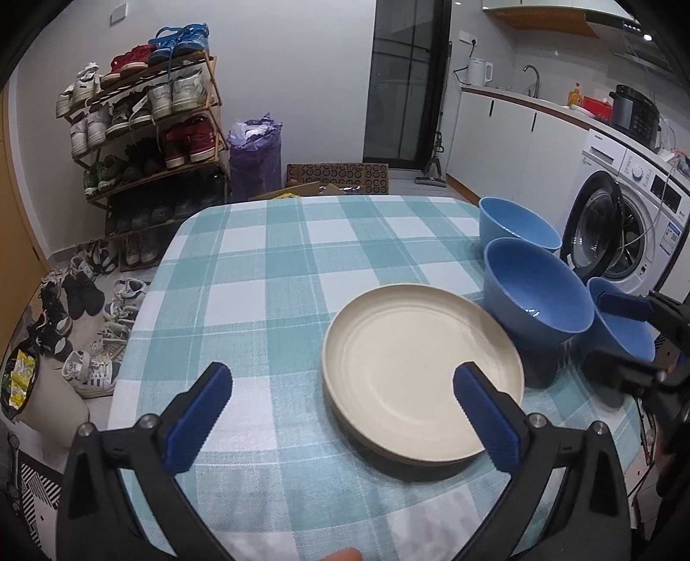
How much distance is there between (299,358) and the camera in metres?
0.263

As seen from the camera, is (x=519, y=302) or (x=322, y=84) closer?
(x=519, y=302)

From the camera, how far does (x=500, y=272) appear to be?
32.1cm

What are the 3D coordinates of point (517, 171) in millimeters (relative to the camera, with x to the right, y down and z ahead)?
(1055, -694, 1238)

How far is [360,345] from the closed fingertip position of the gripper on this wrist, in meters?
0.134

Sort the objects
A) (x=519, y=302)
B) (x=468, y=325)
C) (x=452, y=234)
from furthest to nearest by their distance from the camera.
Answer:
(x=452, y=234) → (x=519, y=302) → (x=468, y=325)

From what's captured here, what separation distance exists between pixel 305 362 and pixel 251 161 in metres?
0.786

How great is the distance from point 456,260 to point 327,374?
31.1 cm

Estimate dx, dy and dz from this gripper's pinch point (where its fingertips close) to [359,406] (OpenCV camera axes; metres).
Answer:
(0.014, 0.069, 0.081)

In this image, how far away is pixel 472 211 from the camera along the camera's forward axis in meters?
0.578

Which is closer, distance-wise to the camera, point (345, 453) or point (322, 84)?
point (345, 453)

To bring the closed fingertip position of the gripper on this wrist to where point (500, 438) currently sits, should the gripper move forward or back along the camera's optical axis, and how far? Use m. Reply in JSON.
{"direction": "back", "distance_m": 0.066}

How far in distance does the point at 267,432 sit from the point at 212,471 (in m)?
0.064

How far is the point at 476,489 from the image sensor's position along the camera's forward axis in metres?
0.160

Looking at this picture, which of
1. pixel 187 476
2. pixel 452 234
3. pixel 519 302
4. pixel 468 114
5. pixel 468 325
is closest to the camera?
pixel 187 476

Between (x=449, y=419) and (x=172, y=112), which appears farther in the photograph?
(x=172, y=112)

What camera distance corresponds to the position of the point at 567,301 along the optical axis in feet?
0.875

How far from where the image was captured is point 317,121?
1026 mm

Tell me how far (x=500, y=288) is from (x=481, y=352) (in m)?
0.075

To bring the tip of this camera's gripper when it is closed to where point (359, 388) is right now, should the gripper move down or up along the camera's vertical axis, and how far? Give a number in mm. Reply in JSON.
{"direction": "down", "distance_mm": 57}

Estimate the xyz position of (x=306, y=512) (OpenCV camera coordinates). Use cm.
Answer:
(-2.9, 17.7, 15.0)

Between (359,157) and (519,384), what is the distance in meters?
1.234

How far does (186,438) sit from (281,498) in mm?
153

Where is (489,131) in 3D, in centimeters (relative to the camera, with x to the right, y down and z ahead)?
(99.6, -105.8, 137.3)

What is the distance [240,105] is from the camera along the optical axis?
0.878m

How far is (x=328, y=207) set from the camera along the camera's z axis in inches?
20.49

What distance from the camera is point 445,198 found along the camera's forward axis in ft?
2.007
